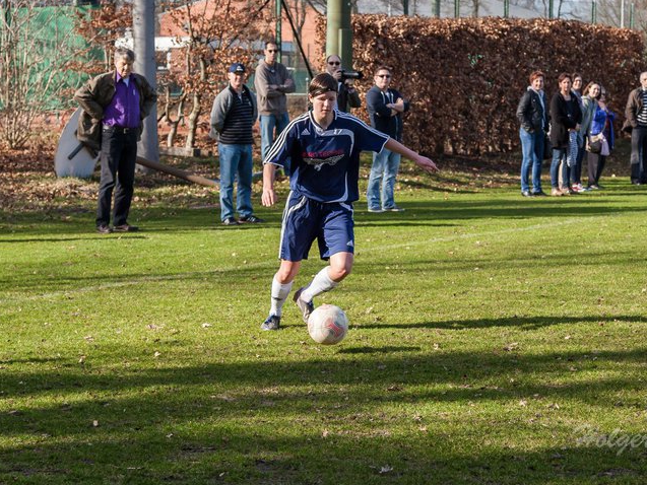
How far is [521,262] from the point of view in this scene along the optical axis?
491 inches

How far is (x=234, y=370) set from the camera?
7.73m

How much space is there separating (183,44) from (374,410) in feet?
60.7

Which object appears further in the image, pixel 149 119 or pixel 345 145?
pixel 149 119

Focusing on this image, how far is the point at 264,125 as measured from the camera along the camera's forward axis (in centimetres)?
1702

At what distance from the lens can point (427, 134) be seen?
25002 millimetres

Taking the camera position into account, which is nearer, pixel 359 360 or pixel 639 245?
pixel 359 360

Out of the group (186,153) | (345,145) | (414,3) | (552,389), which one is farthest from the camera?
(414,3)

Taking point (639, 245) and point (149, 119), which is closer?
point (639, 245)

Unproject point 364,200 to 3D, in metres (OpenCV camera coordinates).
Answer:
(0.59, -0.62, 19.06)

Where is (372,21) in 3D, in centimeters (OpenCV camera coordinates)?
(89, -404, 2379)

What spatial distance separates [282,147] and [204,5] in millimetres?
16115

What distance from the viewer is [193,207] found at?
18.1 metres

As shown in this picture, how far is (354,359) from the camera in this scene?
8069 mm

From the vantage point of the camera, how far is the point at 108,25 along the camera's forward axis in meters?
24.9

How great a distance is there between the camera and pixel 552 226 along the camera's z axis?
15.8 meters

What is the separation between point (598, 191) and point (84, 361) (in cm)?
1513

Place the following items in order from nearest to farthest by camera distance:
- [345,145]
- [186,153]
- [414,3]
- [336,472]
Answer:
[336,472]
[345,145]
[186,153]
[414,3]

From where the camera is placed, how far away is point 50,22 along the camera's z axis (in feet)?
81.8

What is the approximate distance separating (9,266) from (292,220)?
15.1ft

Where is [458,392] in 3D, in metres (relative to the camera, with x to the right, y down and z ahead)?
(0.74, 0.82, 7.18)

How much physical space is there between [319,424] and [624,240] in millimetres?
8419

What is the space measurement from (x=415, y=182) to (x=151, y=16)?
5344 mm
